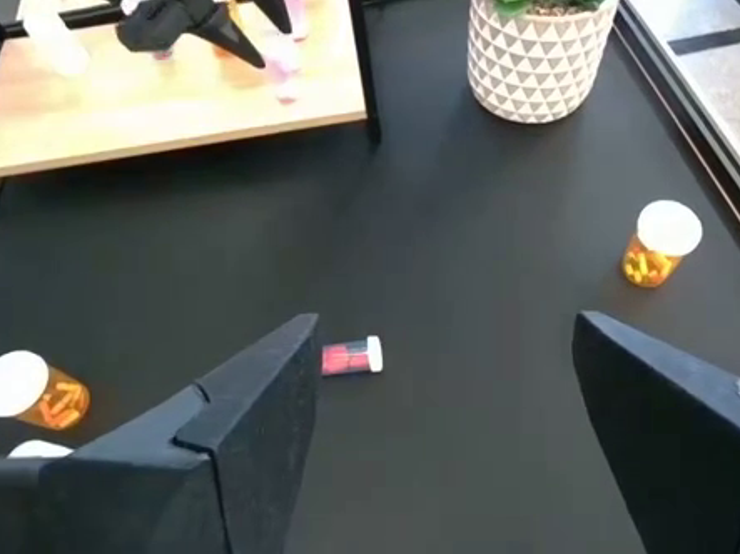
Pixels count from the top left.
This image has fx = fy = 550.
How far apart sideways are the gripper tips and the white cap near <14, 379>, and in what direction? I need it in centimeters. 28.6 centimetres to the left
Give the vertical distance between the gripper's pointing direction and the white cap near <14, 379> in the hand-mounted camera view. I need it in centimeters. 16.0 centimetres down
